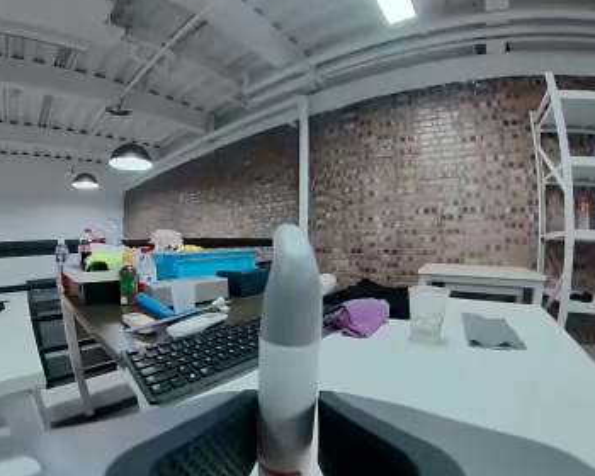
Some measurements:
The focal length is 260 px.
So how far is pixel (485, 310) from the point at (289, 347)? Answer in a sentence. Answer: It's about 68.4 centimetres.
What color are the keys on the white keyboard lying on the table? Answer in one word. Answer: Black
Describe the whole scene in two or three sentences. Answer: A gripper is holding a grey and white object upright in front of a white table in a room with a brick wall and exposed ceiling beams. A black keyboard, a purple cloth, a clear cup and a grey cloth are spread out nearby. On the left, a cluttered table holds a blue bin, bottles and other items, and white shelves stand on the right.
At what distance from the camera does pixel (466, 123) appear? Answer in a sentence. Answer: The camera is 188.0 centimetres from pixel (466, 123).
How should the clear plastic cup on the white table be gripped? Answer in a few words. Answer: Gently, by its sides
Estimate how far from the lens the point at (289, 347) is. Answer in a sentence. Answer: It's about 8.1 centimetres away.
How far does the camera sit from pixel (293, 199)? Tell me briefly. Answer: 281.6 centimetres or so.
